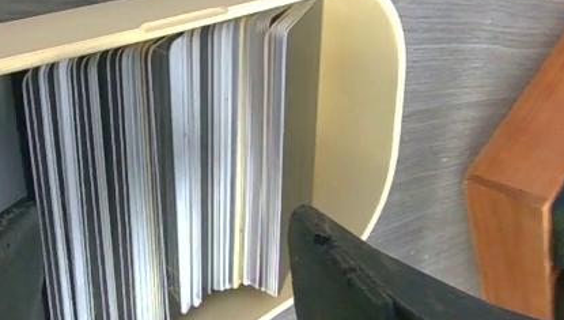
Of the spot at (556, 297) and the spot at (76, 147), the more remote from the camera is the spot at (556, 297).
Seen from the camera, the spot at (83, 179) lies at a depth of 13.5 centimetres.
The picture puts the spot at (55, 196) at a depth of 13.2 centimetres.
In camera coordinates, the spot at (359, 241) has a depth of 11.4 centimetres.
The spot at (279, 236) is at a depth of 18.1 centimetres.
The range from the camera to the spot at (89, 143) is 13.4 centimetres.
